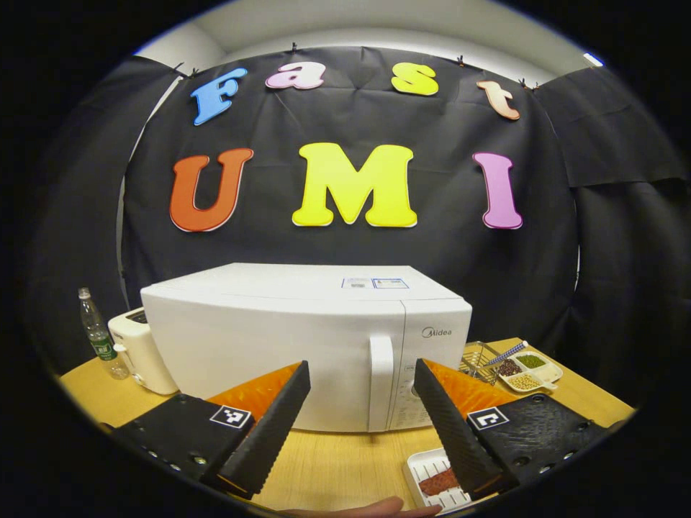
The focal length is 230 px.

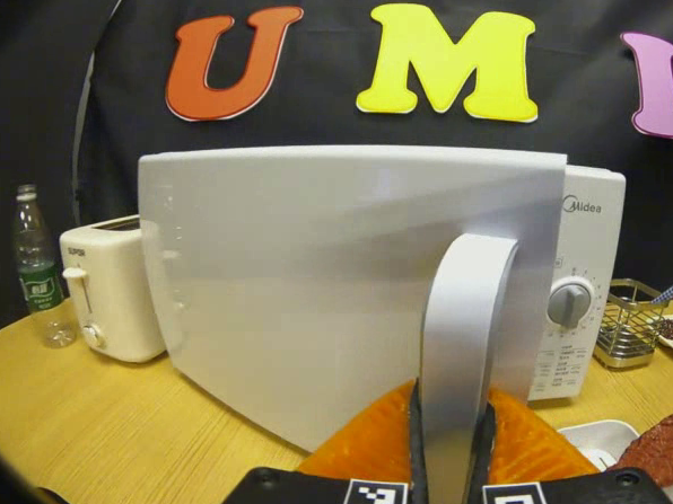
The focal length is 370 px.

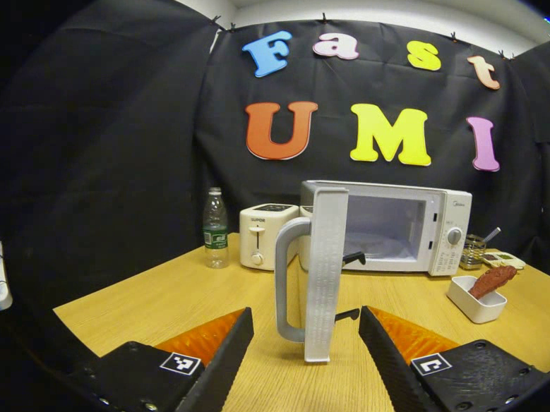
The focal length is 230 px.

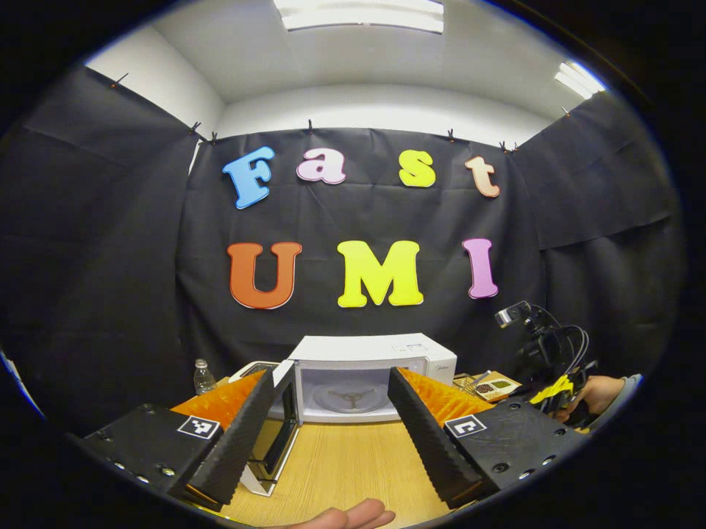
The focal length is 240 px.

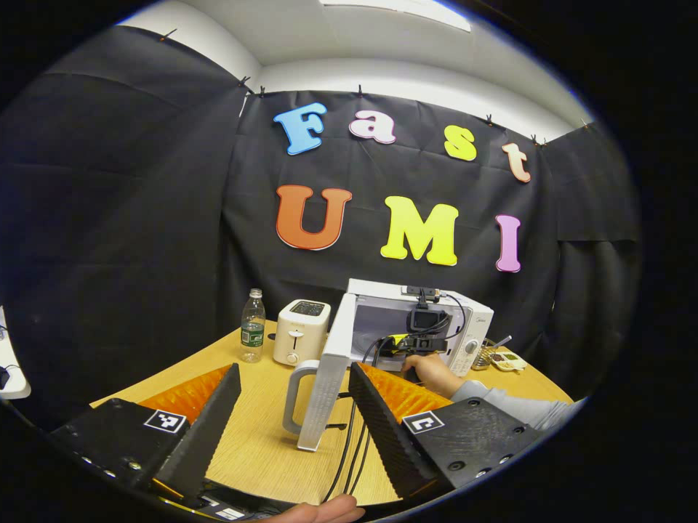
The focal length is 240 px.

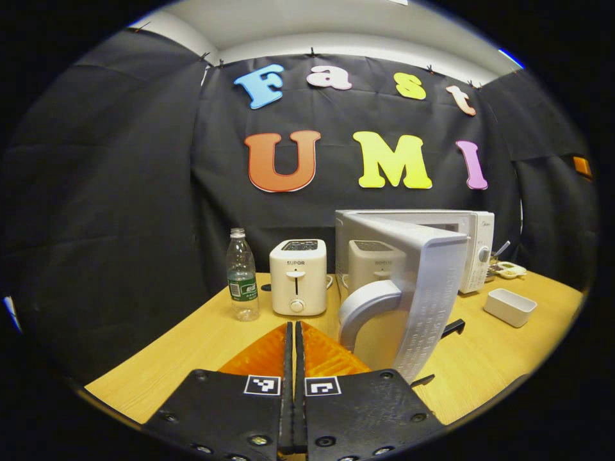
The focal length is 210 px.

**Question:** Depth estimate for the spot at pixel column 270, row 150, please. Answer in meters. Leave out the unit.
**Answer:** 0.724

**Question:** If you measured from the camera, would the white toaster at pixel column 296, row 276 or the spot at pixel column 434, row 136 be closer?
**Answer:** white toaster at pixel column 296, row 276

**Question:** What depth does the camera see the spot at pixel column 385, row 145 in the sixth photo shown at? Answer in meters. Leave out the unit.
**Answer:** 0.727

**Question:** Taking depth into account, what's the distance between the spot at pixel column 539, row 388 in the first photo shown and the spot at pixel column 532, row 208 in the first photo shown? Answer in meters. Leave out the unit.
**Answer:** 0.603

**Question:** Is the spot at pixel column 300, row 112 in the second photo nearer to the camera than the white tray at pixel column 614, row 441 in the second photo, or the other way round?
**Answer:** white tray at pixel column 614, row 441 in the second photo

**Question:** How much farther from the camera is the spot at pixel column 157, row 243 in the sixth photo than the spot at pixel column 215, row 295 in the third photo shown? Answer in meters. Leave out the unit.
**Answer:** 0.177

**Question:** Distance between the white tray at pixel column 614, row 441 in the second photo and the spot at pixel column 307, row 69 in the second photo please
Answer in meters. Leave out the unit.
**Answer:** 0.735

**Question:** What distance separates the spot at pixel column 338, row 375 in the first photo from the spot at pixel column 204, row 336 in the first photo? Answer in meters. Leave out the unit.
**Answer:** 0.149

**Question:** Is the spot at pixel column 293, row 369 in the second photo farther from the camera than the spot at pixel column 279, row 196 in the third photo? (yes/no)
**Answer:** No

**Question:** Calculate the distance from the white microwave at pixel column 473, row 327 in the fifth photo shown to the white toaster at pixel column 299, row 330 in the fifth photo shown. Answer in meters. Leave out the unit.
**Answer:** 0.436

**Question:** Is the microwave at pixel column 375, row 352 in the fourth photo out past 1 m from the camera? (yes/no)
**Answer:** No

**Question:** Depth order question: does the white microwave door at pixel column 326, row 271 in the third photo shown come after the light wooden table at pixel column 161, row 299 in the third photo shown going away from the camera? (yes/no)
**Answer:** No

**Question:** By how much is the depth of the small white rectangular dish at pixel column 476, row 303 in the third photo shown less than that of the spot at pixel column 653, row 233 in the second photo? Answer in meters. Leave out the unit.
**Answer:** 0.259

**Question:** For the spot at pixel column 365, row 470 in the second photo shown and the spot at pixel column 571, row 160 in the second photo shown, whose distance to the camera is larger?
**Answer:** spot at pixel column 571, row 160 in the second photo shown

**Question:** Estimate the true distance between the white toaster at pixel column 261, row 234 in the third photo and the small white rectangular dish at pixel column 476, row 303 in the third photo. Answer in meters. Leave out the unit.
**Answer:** 0.460

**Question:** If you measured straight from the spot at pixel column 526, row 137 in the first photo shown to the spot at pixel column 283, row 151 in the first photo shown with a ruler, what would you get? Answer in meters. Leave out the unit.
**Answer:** 0.850

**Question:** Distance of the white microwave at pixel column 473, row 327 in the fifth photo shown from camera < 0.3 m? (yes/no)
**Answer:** No

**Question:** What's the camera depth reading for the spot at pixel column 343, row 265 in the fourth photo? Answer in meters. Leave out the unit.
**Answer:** 0.872

